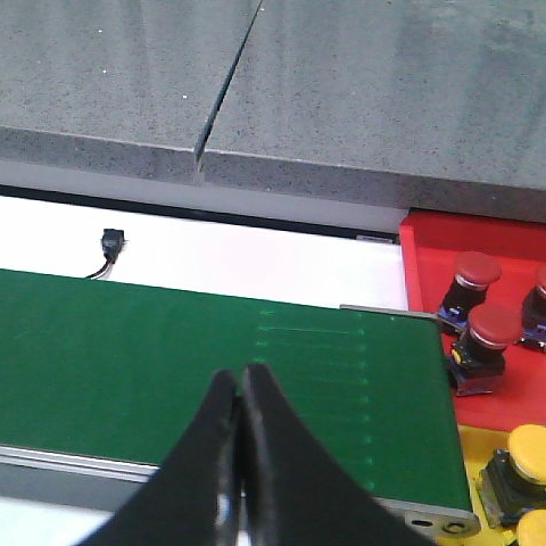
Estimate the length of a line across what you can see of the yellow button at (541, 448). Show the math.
True span ~ 3.4 cm
Edge pixels: (541, 427), (541, 482)
Span in the image = 482 - 427 = 55 px
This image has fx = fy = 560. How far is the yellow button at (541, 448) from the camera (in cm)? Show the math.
Depth = focal length * true span / span in the image = 560 * 3.4 / 55 = 34.6 cm
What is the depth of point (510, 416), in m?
0.441
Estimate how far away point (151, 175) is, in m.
0.586
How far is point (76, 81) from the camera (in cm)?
65.4
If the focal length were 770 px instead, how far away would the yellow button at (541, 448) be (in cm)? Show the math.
Depth = focal length * true span / span in the image = 770 * 3.4 / 55 = 47.6 cm
